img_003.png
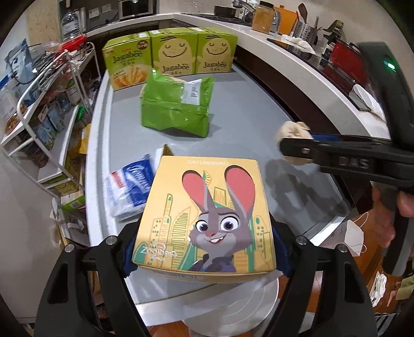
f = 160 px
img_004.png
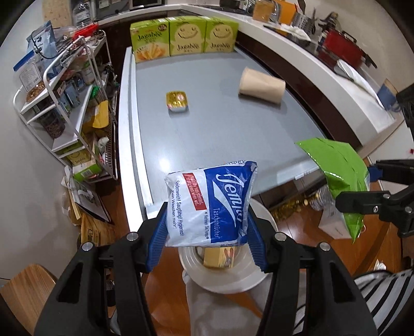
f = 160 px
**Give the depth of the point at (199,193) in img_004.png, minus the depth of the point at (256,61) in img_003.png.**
-0.212 m

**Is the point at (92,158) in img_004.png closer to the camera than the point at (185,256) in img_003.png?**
Nope

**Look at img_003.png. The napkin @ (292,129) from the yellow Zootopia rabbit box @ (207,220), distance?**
Around 0.142 m

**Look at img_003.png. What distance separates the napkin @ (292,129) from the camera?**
Around 0.157 m

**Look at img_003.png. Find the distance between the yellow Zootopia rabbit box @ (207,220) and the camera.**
Around 0.084 m

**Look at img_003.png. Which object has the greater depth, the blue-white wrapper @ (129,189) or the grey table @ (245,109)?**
The grey table

